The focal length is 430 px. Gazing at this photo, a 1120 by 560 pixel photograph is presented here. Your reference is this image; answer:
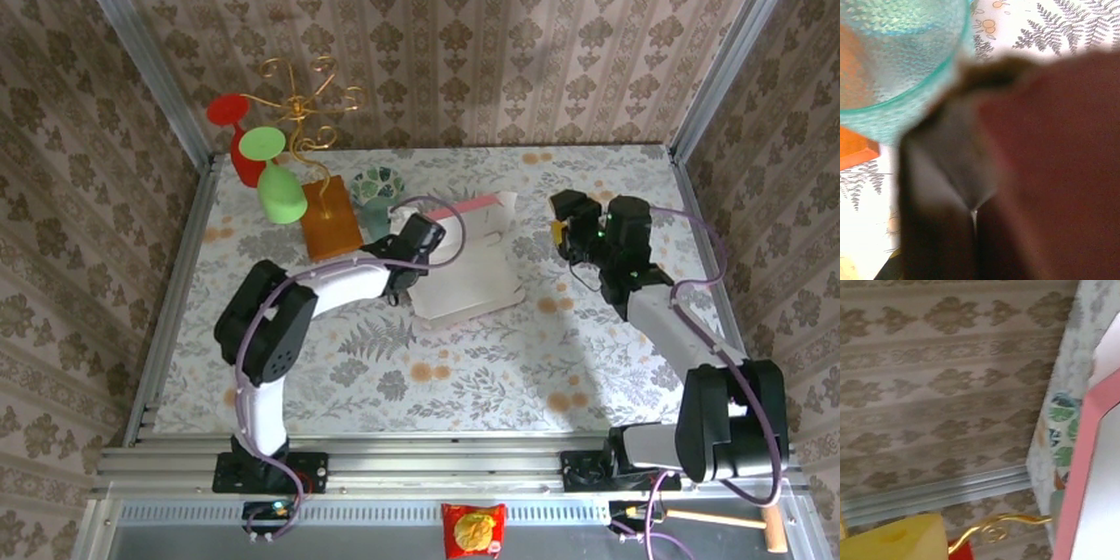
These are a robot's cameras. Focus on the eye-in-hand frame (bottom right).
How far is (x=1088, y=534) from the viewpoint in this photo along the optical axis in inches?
11.47

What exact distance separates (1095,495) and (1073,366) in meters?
0.34

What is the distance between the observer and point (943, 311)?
1.784ft

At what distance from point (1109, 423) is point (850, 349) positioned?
421 mm

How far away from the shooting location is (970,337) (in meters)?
0.59

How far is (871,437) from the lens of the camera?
0.76m

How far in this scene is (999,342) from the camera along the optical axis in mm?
613

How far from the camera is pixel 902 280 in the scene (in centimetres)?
49.1

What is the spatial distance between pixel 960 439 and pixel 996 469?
7.15 inches

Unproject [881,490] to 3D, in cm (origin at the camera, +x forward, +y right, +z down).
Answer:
(93.3, -19.5, 14.2)

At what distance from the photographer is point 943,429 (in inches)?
30.92

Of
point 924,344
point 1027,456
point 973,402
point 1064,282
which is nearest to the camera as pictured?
point 1064,282

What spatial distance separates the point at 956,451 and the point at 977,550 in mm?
216

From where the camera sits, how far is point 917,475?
91.4cm

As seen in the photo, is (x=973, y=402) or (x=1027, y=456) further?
(x=1027, y=456)

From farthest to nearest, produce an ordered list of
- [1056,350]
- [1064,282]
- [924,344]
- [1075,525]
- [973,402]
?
[973,402]
[1056,350]
[924,344]
[1064,282]
[1075,525]

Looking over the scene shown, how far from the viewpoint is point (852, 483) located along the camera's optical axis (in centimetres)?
87.7

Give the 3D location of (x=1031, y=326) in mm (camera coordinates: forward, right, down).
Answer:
(594, 73, -134)

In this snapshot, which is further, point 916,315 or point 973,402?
point 973,402

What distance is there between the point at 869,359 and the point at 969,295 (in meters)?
0.17

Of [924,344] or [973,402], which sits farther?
[973,402]

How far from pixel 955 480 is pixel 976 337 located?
0.44 meters

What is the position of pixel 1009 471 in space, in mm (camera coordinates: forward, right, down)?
(979, 70, 115)
